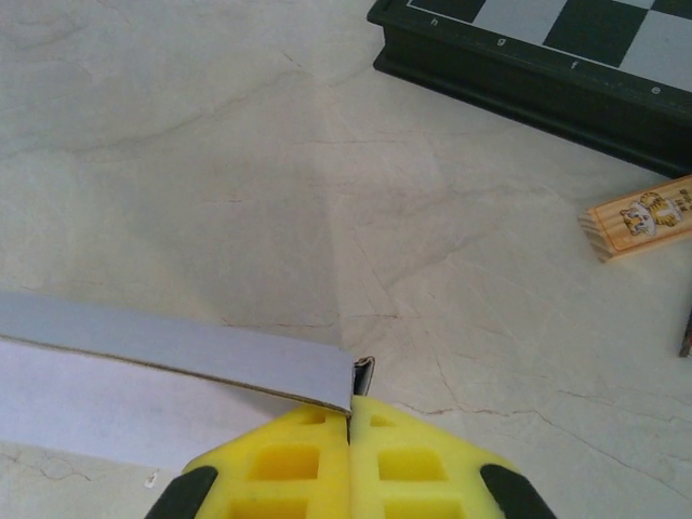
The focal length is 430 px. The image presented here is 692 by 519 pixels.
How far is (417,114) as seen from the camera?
271 millimetres

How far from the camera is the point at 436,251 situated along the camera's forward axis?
0.792 ft

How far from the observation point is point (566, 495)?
0.20 metres

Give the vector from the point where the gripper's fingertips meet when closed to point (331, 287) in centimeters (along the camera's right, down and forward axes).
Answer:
(-0.7, -2.0, 15.3)

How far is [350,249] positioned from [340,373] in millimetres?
161

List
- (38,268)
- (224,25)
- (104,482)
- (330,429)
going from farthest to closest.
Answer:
(224,25) > (38,268) > (104,482) > (330,429)

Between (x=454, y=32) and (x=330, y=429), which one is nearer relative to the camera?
(x=330, y=429)

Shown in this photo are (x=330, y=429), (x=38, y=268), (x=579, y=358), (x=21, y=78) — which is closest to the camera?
(x=330, y=429)

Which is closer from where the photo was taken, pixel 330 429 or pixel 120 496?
pixel 330 429

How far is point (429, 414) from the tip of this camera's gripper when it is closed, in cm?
13.8

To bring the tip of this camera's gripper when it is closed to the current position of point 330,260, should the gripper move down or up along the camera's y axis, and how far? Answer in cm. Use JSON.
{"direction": "up", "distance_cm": 3.6}

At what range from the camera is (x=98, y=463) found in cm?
23.6

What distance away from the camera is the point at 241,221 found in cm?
26.9

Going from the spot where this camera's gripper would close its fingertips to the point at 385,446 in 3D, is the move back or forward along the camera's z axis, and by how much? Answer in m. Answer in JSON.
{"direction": "back", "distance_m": 0.022}

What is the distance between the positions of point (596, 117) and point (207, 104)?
9.77 inches

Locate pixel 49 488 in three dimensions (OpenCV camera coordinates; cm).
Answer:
(-16.5, 12.8, 23.8)

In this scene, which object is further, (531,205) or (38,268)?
(38,268)

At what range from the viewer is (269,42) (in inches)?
12.23

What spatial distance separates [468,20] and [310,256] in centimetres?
16.1

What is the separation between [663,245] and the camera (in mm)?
221

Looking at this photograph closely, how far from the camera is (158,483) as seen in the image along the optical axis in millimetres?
228

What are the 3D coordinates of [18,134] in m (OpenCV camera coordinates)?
(-0.250, -0.098, 0.327)

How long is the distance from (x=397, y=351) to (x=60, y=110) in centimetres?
31.5

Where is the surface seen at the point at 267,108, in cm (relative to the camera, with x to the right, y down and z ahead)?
(-5.1, -10.5, 29.3)

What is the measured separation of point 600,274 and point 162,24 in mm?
360

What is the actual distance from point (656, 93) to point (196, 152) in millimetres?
268

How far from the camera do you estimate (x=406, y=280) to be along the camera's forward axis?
0.24 meters
